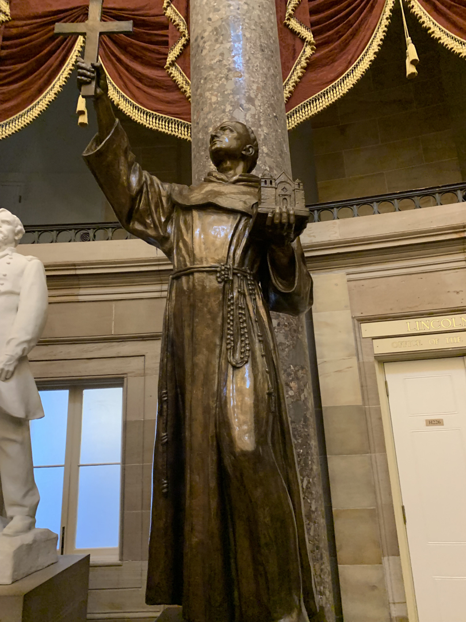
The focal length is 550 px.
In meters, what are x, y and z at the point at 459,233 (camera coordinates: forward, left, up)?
(4.79, -1.98, 0.68)

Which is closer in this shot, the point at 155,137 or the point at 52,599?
the point at 52,599

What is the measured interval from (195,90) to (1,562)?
2.92 metres

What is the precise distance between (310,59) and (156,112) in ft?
4.46

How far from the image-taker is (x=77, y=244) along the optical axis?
214 inches

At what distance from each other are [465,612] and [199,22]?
489 cm

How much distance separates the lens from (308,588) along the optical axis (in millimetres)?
1603

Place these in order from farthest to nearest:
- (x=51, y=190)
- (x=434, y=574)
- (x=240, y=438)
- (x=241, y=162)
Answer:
(x=51, y=190), (x=434, y=574), (x=241, y=162), (x=240, y=438)

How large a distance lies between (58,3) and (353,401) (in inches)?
173

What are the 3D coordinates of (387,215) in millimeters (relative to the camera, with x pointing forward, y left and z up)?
(5059, -1427, 880)

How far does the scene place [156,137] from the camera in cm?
852

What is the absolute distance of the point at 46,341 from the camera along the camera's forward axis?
5191 mm

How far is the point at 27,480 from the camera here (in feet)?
9.43

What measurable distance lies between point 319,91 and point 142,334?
261 centimetres

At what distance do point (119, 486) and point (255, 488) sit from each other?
13.1 ft

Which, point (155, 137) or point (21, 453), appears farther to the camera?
point (155, 137)

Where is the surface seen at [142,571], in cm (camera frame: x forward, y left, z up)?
(461, 76, -219)

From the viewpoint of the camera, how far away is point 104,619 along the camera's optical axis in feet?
15.0

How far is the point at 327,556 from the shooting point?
9.39ft

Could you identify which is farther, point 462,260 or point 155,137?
point 155,137

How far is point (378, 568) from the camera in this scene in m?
4.26

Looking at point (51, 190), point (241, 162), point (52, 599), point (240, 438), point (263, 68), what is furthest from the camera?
point (51, 190)

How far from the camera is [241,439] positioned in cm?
151
